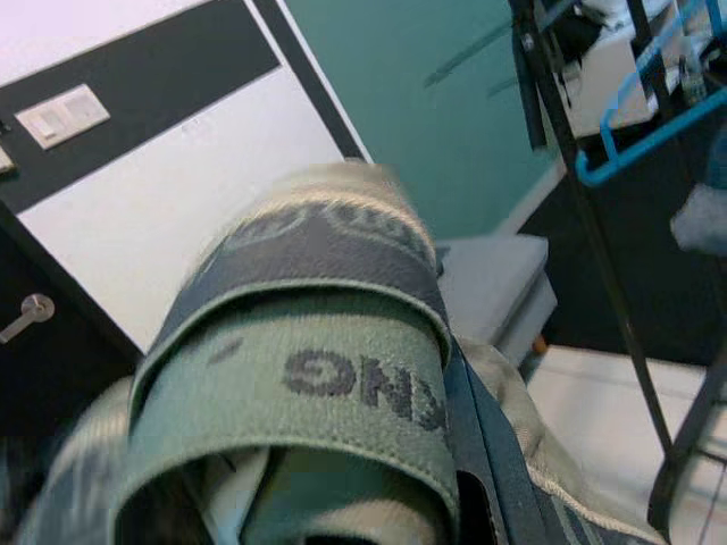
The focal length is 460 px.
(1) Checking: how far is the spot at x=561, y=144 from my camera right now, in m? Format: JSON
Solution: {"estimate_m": 0.504}
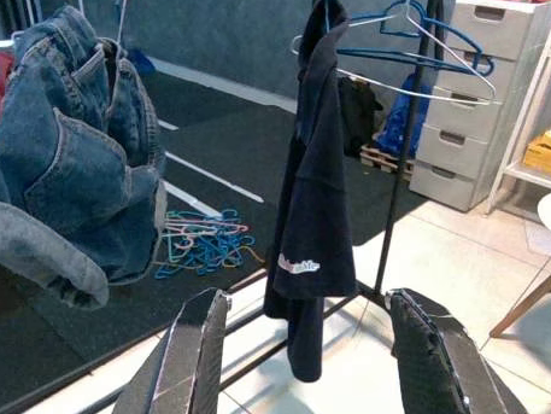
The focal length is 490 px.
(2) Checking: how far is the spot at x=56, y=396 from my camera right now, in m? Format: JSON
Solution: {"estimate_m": 0.978}
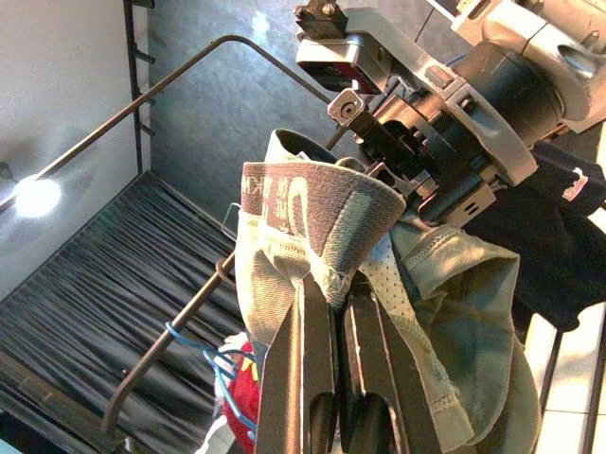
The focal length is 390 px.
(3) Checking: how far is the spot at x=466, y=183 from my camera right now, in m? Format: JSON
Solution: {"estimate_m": 0.148}
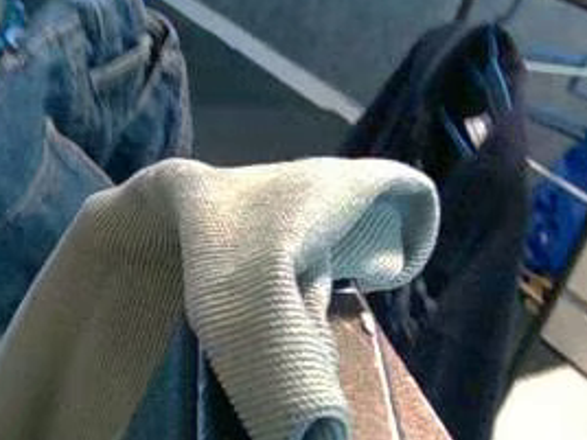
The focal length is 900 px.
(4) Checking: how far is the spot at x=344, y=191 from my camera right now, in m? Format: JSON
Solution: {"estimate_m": 0.094}
